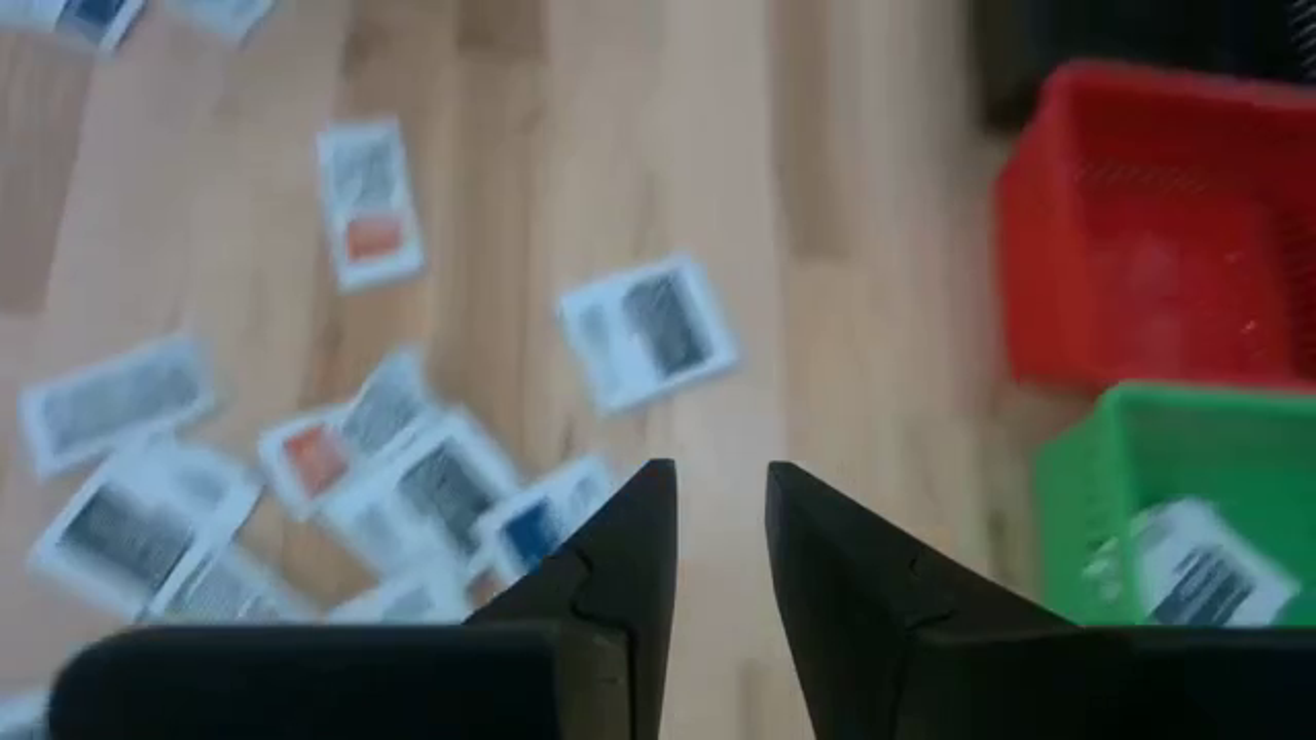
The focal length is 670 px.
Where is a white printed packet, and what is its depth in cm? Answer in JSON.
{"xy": [650, 342], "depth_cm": 25.1}
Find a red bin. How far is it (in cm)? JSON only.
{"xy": [1158, 181], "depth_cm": 28.3}
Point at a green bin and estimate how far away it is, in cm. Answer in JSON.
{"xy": [1173, 442], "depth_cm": 24.5}
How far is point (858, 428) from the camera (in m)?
0.254
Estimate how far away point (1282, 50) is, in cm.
29.1
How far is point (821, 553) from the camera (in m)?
0.079
